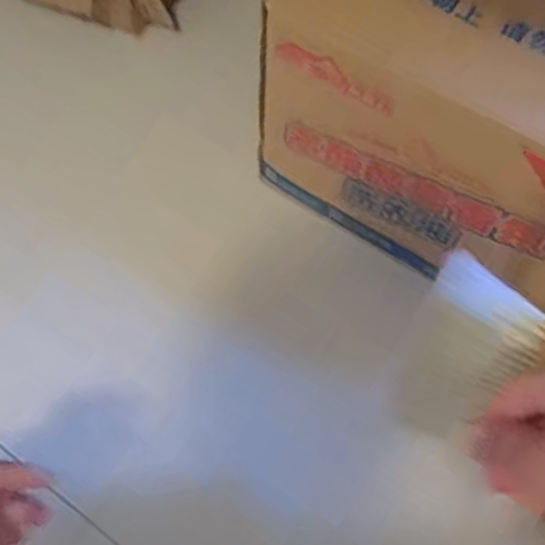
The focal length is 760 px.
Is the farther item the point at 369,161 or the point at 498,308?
the point at 369,161

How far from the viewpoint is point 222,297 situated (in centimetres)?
79.9

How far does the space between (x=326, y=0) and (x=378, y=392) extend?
39.3 centimetres

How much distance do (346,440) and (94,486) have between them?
250 millimetres

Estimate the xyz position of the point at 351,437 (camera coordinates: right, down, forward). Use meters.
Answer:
(0.080, 0.163, 0.794)

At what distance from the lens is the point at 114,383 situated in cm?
77.5

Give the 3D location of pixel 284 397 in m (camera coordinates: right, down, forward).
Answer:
(0.013, 0.124, 0.795)

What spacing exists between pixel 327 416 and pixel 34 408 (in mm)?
289

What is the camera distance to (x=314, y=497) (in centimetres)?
78.7

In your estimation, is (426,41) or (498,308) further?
(426,41)

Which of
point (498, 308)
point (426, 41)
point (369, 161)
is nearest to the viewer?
point (498, 308)

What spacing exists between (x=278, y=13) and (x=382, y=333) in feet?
1.126

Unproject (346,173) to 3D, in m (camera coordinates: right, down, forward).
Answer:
(0.075, -0.101, 0.759)

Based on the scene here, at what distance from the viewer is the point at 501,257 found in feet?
2.369

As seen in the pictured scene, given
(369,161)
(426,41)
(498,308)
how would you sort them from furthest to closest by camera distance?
(369,161), (426,41), (498,308)

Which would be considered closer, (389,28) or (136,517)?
(389,28)

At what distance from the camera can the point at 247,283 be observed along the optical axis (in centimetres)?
79.8

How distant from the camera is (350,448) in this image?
2.601 feet

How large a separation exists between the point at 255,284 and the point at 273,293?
0.021 meters

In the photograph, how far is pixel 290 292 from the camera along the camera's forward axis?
79.6cm

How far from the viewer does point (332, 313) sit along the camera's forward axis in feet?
2.610

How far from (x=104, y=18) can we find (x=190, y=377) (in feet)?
1.582

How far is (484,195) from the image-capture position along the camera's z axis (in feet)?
2.199
